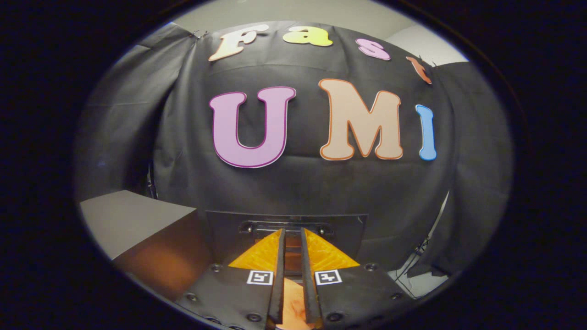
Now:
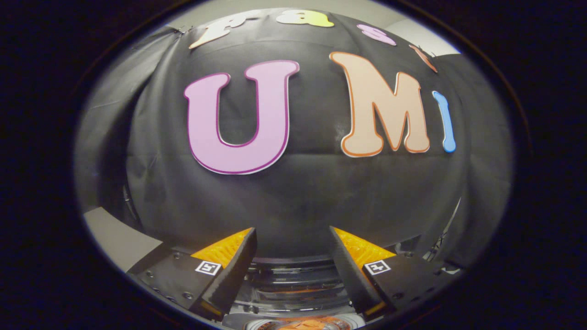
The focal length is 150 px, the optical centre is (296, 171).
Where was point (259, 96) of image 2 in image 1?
[267, 114]
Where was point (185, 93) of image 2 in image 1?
[210, 104]
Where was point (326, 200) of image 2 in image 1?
[310, 190]
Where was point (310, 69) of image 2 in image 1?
[304, 92]
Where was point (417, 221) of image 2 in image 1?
[391, 217]
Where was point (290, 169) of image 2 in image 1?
[285, 166]
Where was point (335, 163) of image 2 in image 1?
[318, 164]
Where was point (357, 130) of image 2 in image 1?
[333, 141]
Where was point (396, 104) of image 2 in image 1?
[370, 120]
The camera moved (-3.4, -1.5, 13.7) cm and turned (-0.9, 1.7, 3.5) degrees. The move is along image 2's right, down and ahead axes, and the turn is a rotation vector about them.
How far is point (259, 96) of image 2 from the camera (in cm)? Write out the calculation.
In image 1: (267, 114)
Lens distortion: too large to triangulate
Depth ≈ 26.6 cm
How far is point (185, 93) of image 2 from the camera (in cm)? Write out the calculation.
In image 1: (210, 104)
Lens distortion: too large to triangulate
Depth ≈ 26.3 cm
